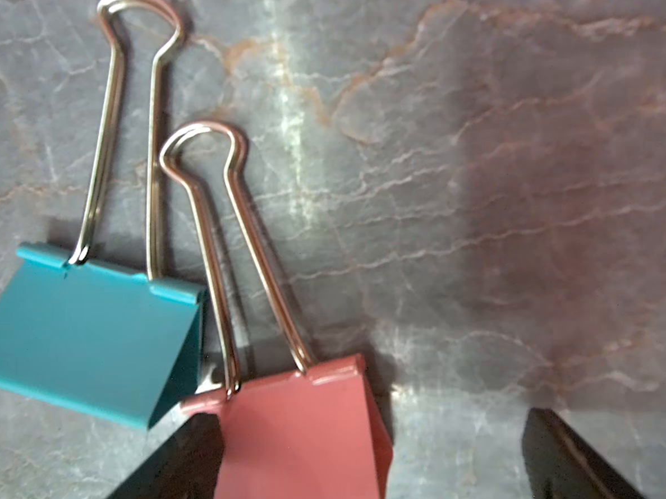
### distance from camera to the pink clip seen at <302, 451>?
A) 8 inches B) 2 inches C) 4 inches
C)

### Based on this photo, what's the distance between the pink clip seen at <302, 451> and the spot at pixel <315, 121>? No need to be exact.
3 inches

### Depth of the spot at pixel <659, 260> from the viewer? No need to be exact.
3 inches

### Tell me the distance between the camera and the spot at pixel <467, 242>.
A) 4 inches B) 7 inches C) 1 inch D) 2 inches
A)

